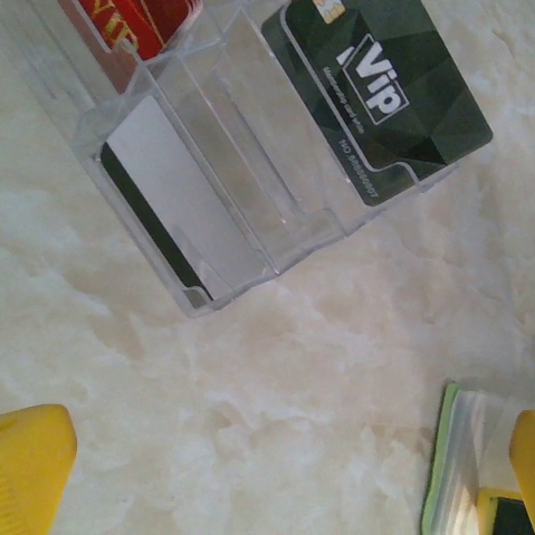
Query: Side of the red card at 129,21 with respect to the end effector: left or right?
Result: left
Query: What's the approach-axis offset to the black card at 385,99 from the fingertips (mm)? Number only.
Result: 111
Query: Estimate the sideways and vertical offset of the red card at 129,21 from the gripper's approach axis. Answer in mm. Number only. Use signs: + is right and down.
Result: (-65, -85)
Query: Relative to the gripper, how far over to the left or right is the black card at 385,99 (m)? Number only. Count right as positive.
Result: 0.036
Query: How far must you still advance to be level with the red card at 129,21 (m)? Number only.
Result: 0.128
